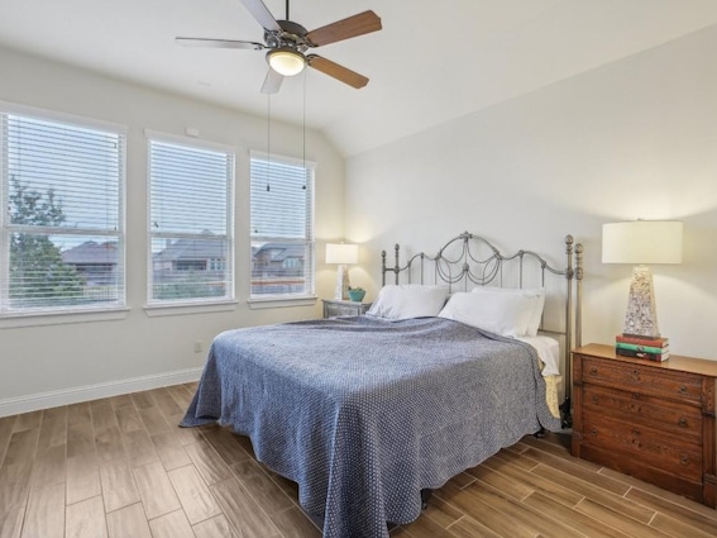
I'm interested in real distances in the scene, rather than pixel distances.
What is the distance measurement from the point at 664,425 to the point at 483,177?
7.66 feet

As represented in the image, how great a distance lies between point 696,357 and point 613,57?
2086 mm

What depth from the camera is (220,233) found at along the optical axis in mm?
4360

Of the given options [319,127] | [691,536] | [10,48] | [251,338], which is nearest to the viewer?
[691,536]

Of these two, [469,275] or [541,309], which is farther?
[469,275]

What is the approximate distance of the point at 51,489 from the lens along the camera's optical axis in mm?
2196

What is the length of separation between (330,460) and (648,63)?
312 cm

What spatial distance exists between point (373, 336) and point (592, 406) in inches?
59.0

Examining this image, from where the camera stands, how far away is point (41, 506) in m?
2.04

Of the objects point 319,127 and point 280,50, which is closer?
point 280,50

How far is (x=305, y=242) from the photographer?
5060mm

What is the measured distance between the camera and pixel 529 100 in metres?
3.17

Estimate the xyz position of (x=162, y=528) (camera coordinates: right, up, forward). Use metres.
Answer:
(-0.92, -1.23, 1.86)

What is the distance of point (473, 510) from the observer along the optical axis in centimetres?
194

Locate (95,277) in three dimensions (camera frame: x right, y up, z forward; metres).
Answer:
(-2.43, -0.08, 3.67)

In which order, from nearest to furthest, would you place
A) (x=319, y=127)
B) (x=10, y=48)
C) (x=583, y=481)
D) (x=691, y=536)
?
(x=691, y=536) < (x=583, y=481) < (x=10, y=48) < (x=319, y=127)

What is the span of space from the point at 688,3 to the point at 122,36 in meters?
3.84

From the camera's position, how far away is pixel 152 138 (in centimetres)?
390

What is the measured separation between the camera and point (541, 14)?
2.59 metres

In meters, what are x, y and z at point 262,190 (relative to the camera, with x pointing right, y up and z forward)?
(-1.15, 0.94, 4.66)

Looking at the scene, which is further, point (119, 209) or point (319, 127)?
point (319, 127)

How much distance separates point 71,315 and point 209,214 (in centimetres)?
156

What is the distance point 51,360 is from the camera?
345 cm
